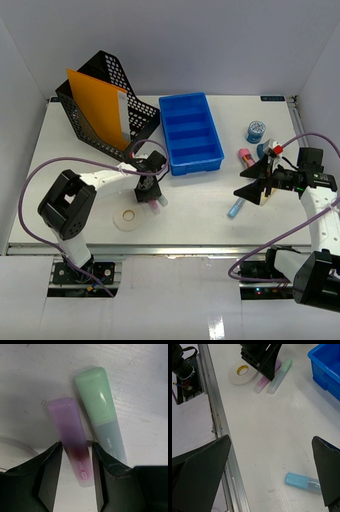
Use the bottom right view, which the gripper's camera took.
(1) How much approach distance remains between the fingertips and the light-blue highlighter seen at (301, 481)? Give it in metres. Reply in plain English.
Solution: In the gripper's forward direction, the gap from the tips to the light-blue highlighter seen at (301, 481) measures 0.012 m.
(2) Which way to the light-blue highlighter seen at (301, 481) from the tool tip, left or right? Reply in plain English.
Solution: To line up with the light-blue highlighter seen at (301, 481), the gripper must shift right.
